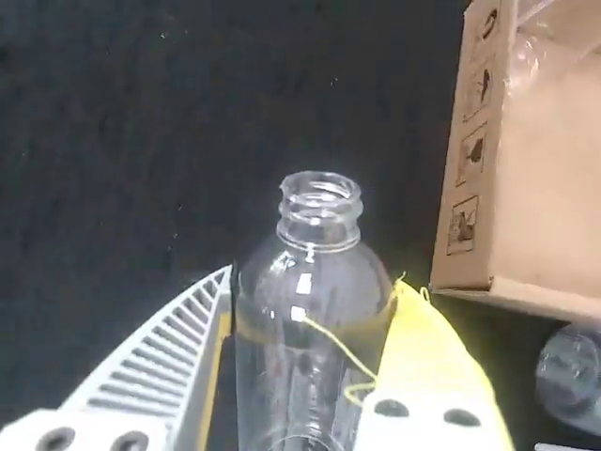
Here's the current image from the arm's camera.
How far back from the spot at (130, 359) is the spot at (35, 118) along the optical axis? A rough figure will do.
114 mm

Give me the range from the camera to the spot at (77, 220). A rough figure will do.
197 mm

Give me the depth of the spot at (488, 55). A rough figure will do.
192 mm

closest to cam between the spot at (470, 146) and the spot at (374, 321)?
the spot at (374, 321)

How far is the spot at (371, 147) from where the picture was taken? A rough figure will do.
214 mm

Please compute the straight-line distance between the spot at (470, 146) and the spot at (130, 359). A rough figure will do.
164 mm

